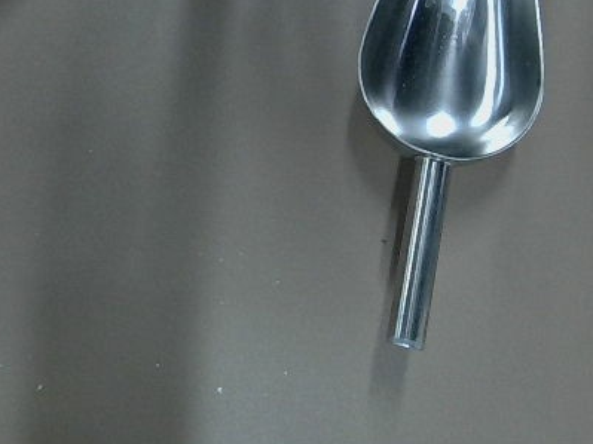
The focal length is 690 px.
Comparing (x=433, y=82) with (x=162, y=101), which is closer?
(x=433, y=82)

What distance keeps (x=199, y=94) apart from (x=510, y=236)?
0.192m

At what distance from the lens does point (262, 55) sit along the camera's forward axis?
383mm

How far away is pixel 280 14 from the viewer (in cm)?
38.3

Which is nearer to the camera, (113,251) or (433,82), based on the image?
(433,82)

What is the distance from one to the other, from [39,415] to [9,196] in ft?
0.392

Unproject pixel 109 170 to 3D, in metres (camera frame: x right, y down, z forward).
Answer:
(-0.104, -0.029, 0.381)

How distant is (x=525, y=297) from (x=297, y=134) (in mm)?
156

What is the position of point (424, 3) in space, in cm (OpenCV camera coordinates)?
(6.8, -11.6, 35.8)

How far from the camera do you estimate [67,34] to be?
38.0 centimetres

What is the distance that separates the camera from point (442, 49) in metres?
0.358

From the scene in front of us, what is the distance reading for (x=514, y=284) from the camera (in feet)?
1.269

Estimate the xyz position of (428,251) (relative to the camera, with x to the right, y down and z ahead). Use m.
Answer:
(0.064, 0.014, 0.334)

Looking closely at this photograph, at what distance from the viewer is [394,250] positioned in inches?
15.17

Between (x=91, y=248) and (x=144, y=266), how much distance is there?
0.031 metres

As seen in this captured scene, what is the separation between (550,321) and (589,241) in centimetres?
5.0

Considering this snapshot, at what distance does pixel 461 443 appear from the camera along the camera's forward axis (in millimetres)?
386

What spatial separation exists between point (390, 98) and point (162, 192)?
13.5 centimetres

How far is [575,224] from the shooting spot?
388mm

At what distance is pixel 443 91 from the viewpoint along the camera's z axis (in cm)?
35.5
